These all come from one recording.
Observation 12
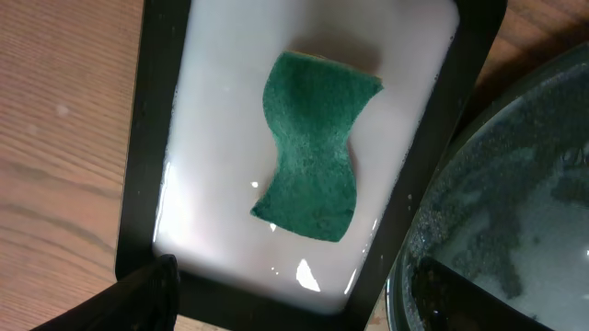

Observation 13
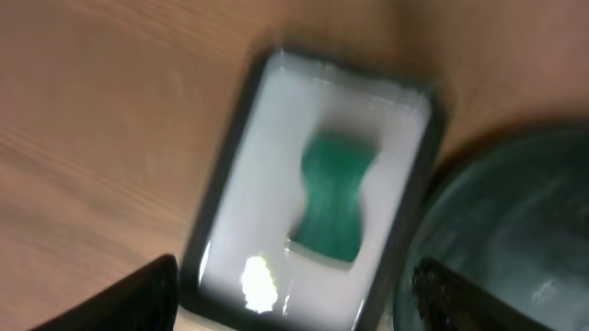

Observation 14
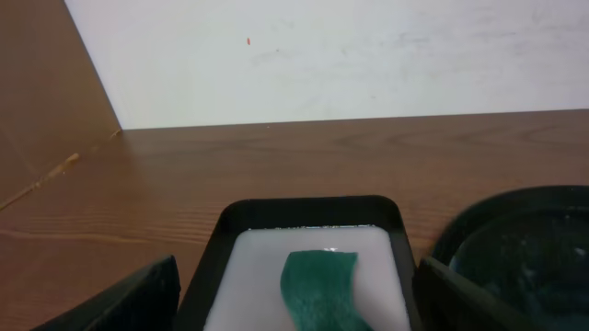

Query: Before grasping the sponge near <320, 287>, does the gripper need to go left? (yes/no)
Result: no
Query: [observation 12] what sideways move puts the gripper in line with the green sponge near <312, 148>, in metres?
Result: 0.010m right
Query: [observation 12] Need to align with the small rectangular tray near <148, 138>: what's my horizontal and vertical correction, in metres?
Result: 0.101m left; 0.000m up
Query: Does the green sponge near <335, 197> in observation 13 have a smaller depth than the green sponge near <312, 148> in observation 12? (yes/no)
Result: no
